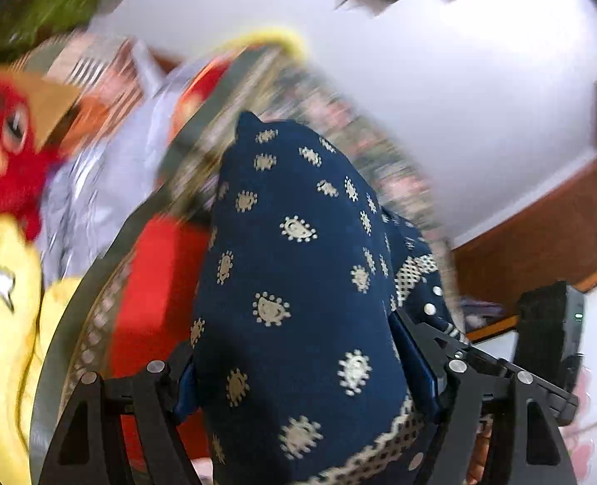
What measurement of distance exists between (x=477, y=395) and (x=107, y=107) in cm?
68.5

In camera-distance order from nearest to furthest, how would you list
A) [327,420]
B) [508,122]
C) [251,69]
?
[327,420]
[251,69]
[508,122]

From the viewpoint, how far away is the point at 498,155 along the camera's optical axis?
1.285 meters

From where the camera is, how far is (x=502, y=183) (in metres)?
1.494

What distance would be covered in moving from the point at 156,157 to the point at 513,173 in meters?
2.160

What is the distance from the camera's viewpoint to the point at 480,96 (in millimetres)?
976

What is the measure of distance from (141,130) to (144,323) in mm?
223

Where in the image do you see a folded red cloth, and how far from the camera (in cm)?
[152, 304], 17.0 cm

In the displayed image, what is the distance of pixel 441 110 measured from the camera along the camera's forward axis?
1.112 m

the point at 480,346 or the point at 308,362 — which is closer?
the point at 308,362

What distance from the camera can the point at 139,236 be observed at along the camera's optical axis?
22.3 centimetres

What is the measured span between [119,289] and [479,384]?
25.9cm

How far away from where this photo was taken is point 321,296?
81 mm

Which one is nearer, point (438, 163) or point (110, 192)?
point (110, 192)

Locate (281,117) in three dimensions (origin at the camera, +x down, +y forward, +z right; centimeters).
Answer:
(-17.2, 32.4, -2.5)

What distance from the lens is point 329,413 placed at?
0.195 feet

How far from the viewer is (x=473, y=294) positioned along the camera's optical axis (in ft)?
5.745

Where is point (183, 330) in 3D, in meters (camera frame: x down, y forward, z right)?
(0.066, 0.173, -0.088)
